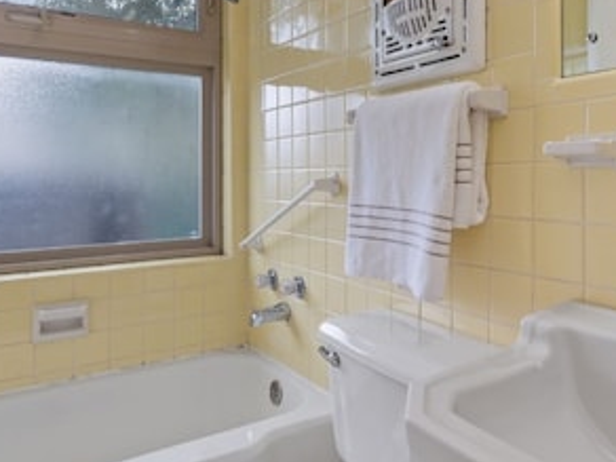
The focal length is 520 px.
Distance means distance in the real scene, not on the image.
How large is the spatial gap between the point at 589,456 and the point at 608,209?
40 cm

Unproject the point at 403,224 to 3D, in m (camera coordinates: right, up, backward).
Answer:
(0.22, 0.02, -1.14)

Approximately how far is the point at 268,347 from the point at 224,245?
471 millimetres

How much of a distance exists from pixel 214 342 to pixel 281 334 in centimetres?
36

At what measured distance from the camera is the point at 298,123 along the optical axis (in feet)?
5.95

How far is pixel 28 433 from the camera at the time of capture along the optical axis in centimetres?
191

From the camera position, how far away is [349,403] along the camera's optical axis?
1.20 meters

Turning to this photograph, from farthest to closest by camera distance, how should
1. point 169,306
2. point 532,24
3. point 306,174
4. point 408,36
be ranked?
point 169,306 → point 306,174 → point 408,36 → point 532,24

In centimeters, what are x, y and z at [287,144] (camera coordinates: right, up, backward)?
(-6, 32, -189)

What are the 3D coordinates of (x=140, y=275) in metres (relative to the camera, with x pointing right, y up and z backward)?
(-0.60, -0.15, -2.07)

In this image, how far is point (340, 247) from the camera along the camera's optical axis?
5.26 feet

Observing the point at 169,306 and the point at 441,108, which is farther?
the point at 169,306

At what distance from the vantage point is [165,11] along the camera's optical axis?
2.13m

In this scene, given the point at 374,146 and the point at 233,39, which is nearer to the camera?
the point at 374,146

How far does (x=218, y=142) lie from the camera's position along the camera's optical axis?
2269 mm

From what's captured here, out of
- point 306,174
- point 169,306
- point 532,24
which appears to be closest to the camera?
point 532,24

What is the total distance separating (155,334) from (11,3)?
4.17ft

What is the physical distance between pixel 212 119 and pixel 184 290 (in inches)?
28.1

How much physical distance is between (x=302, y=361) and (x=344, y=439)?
2.02 feet

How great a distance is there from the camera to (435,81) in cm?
121

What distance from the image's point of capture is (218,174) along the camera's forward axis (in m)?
2.28

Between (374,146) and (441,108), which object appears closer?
(441,108)

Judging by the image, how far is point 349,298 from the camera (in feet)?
5.13
